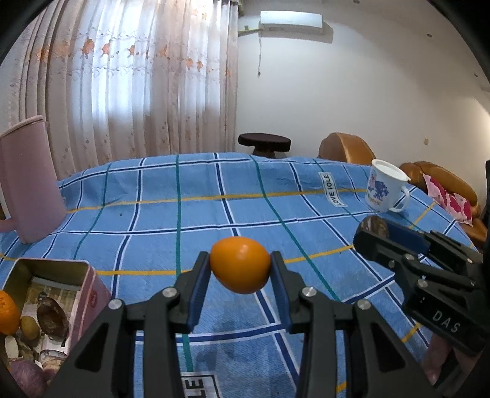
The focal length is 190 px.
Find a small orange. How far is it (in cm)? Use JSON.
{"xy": [239, 260], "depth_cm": 10.1}
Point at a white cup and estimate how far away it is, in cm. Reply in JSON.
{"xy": [388, 180], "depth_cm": 29.3}
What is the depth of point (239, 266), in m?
0.099
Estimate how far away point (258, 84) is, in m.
2.054
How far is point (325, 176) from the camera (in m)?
0.376
